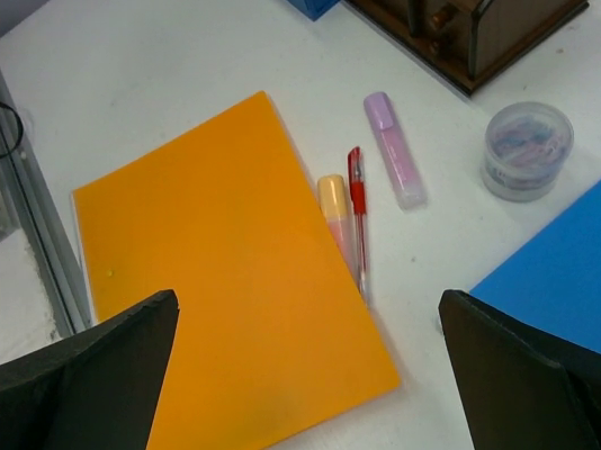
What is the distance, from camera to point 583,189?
0.336m

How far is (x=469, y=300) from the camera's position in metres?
0.127

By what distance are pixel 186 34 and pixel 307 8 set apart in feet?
0.526

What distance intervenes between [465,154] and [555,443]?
1.073ft

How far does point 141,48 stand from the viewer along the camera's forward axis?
553mm

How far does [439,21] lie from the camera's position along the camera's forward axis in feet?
1.166

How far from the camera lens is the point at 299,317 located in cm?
35.6

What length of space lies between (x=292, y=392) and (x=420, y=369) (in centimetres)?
9.8

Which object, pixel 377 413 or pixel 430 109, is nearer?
pixel 377 413

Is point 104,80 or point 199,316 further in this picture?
point 104,80

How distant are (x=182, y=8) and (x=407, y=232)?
16.22 inches

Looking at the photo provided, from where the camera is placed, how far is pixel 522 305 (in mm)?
311

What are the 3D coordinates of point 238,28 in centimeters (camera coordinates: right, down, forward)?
(-7.2, -22.8, 51.5)

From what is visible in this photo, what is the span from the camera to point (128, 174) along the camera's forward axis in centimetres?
47.4

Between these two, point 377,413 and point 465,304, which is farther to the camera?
point 377,413

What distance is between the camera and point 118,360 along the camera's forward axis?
0.105 meters

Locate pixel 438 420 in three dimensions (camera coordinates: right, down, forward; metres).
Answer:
(0.098, 0.139, 0.309)

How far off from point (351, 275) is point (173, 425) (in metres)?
0.187

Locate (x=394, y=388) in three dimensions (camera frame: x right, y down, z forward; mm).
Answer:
(70, 122, 326)

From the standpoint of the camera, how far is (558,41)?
0.387 meters

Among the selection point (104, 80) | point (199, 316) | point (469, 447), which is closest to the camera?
point (469, 447)

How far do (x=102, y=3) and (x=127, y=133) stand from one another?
0.778 ft

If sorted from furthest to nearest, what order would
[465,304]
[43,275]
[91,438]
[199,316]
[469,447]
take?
[43,275], [199,316], [469,447], [465,304], [91,438]
